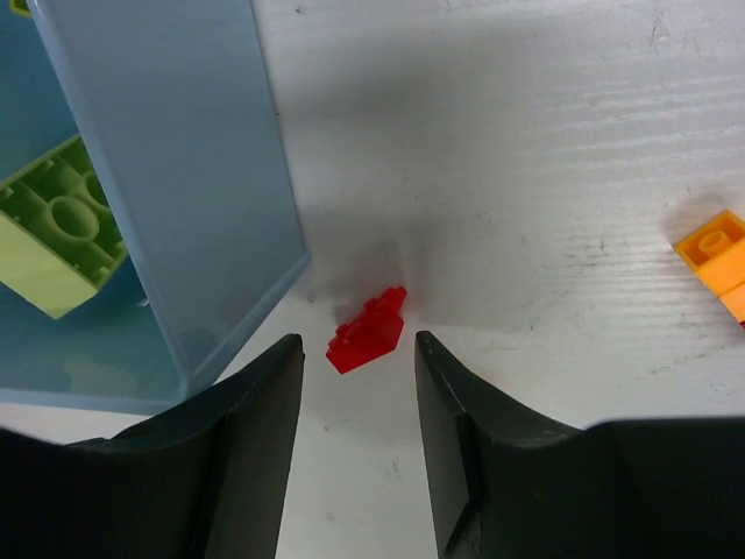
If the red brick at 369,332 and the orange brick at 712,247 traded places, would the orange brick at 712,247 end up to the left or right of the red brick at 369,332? left
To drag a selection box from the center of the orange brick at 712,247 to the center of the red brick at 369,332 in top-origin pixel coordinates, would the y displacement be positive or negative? positive
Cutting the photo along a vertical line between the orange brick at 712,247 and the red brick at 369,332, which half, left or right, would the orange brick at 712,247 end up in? right
